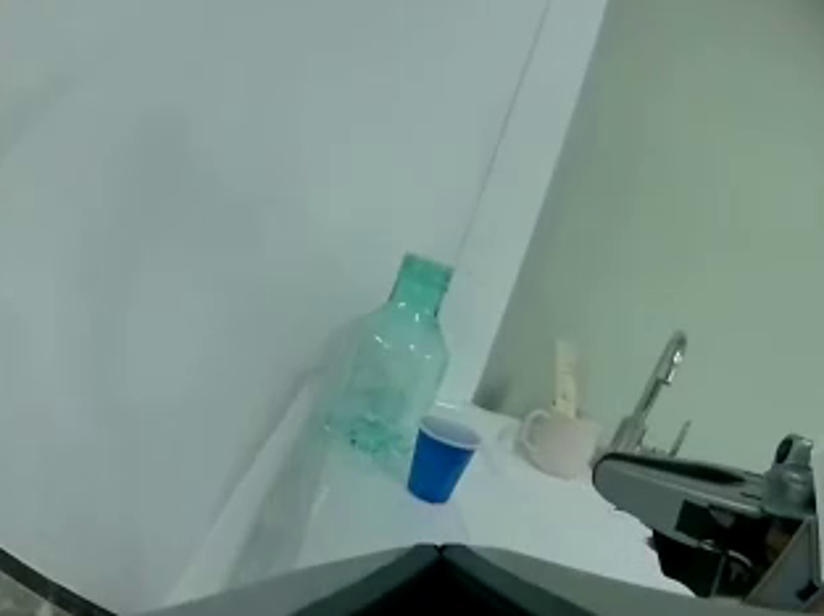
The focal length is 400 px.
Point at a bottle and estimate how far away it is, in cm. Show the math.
Pixel: (396, 361)
Opposite edges: (352, 343), (441, 377)
Span in pixels = √((441 − 352)² + (377 − 343)²) = 95 px
Physical span ≈ 11.2 cm
Distance from the camera = focal length × physical span / span in pixels = 400 × 11.2 / 95 = 47.2 cm
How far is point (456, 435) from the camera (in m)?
0.412
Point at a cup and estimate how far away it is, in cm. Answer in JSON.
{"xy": [443, 451], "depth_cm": 38.8}
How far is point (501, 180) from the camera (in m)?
0.569
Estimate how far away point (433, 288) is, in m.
0.461
